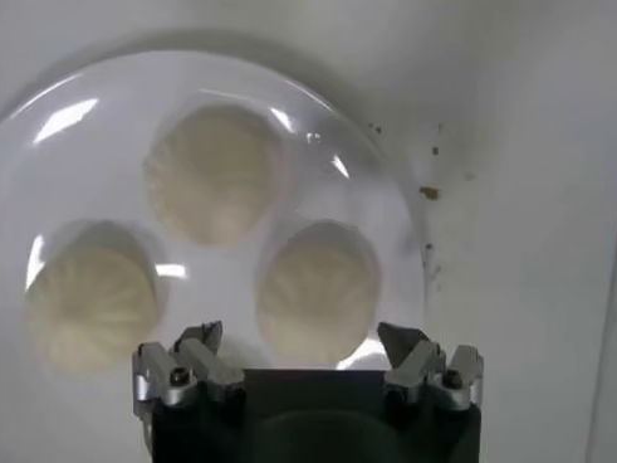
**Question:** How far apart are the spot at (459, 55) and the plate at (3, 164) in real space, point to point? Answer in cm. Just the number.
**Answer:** 30.5

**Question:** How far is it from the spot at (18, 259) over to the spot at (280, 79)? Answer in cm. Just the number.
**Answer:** 20.4

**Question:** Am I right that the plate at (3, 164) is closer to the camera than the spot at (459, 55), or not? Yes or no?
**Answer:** yes

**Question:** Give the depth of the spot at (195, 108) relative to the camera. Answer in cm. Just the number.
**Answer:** 25.4

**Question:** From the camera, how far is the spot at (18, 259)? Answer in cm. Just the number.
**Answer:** 25.3

